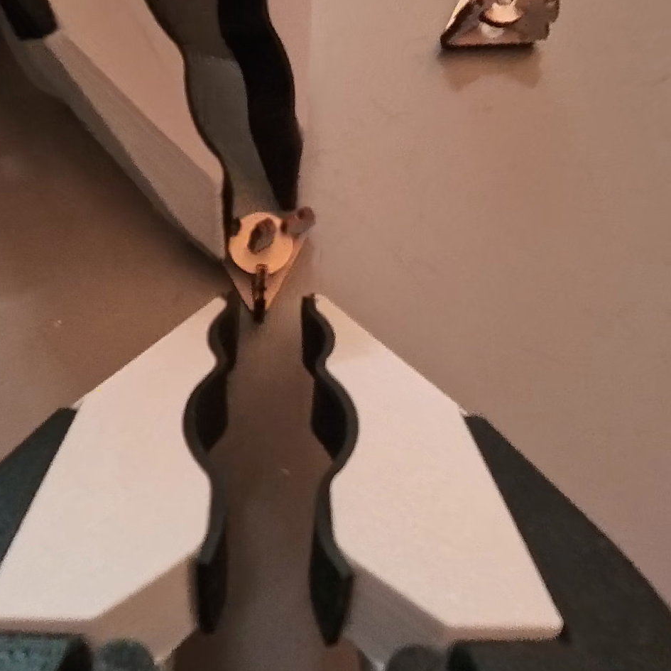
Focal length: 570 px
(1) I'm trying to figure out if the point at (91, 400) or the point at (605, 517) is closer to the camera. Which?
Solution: The point at (91, 400)
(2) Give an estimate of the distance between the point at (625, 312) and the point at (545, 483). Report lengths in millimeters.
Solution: 119 millimetres
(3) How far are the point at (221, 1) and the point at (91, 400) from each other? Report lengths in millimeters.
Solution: 98 millimetres
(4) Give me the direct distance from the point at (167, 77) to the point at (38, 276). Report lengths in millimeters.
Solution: 75 millimetres
